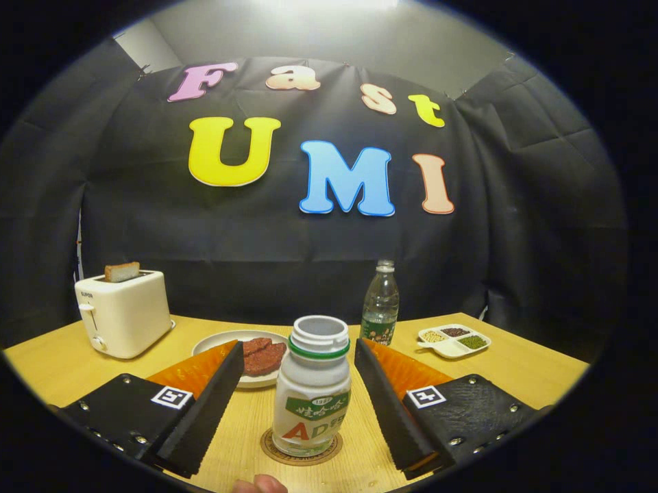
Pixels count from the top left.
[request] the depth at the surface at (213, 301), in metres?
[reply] 0.612 metres from the camera.
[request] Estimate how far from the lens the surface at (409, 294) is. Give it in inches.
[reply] The camera is 33.0 inches from the surface at (409, 294).
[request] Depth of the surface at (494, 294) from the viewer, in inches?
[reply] Somewhere near 34.8 inches.
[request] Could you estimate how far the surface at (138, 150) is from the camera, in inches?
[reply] The surface at (138, 150) sits about 20.1 inches away.
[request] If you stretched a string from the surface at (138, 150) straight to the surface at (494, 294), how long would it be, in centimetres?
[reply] Straight line: 170.1 centimetres.
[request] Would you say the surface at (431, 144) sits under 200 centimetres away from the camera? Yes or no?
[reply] Yes
